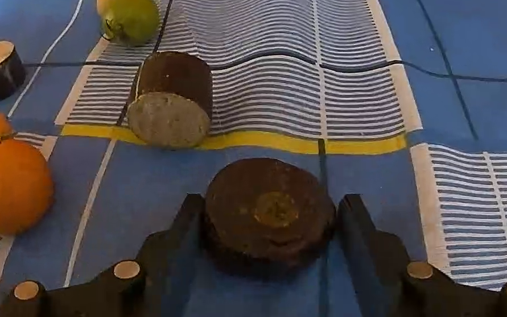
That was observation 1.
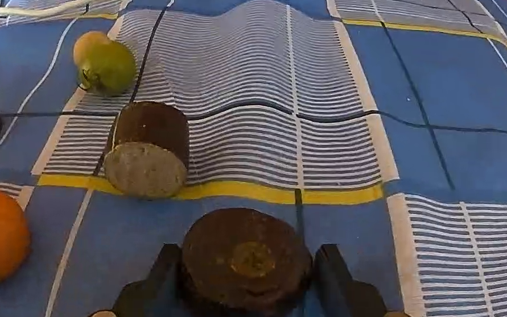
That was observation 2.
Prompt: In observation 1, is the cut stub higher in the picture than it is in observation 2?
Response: yes

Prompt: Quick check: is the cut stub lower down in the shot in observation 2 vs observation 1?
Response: yes

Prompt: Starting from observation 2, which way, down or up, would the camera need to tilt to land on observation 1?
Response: down

